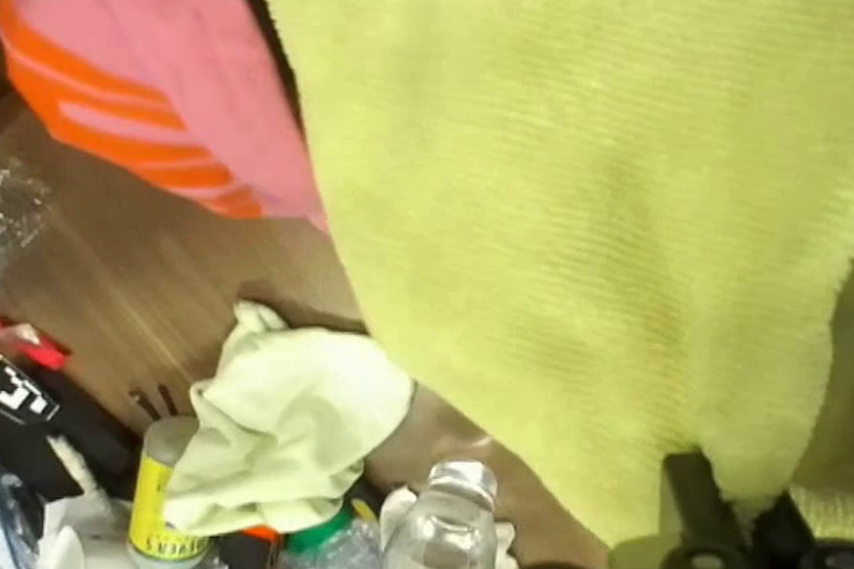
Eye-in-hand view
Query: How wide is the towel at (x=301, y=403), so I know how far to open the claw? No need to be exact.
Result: About 6 inches
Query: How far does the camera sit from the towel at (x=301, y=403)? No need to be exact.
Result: About 32 inches
